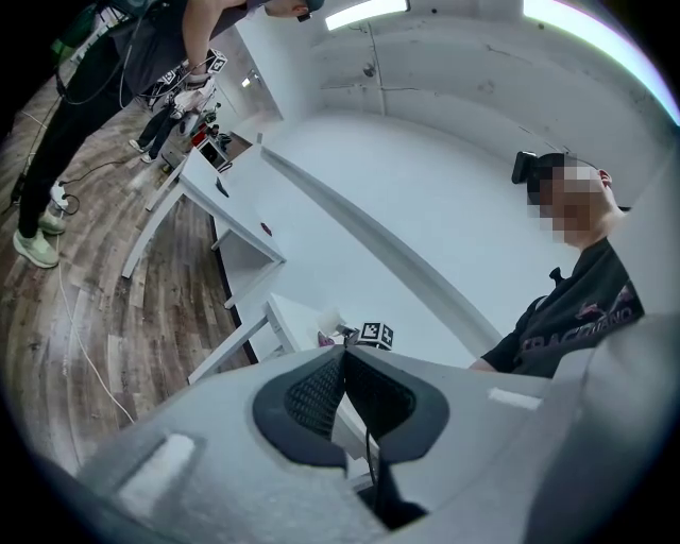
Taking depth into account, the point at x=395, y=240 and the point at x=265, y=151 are 2.88 meters apart.
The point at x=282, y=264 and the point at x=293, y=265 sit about 0.12 meters from each other.
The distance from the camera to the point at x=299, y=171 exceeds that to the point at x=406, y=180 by 0.51 meters.
